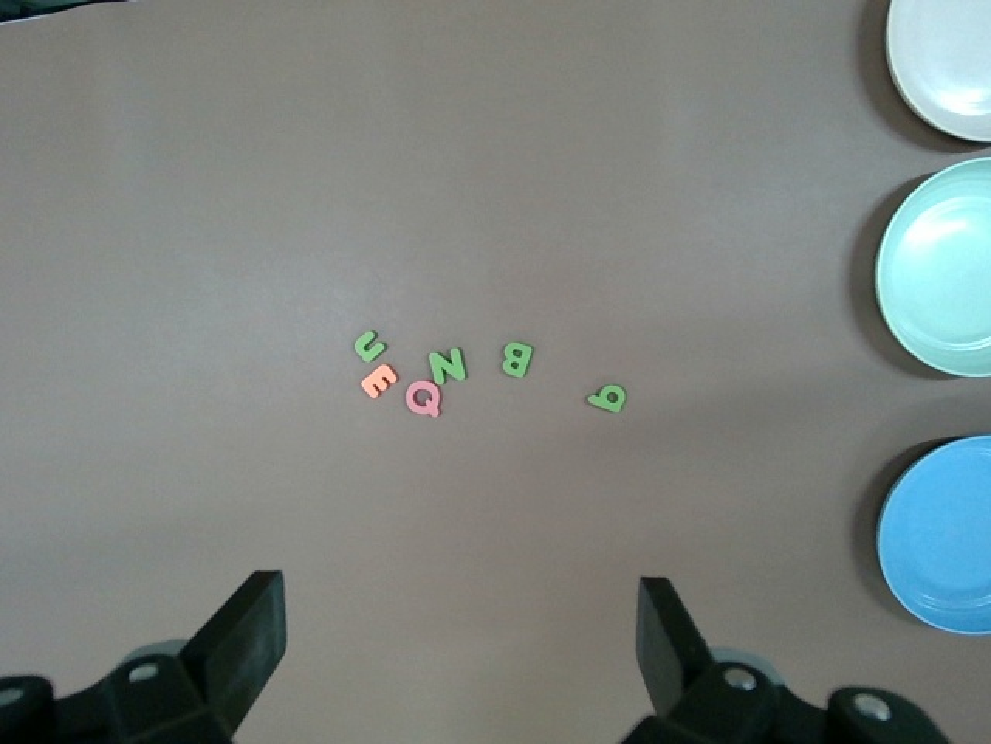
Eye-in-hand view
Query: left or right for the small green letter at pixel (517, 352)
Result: right
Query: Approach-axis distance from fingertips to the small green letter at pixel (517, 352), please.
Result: approx. 42.1 cm
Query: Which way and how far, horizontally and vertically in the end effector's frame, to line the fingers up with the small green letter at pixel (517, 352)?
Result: right by 2.6 cm and up by 5.1 cm
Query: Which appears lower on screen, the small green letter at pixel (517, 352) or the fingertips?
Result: the fingertips
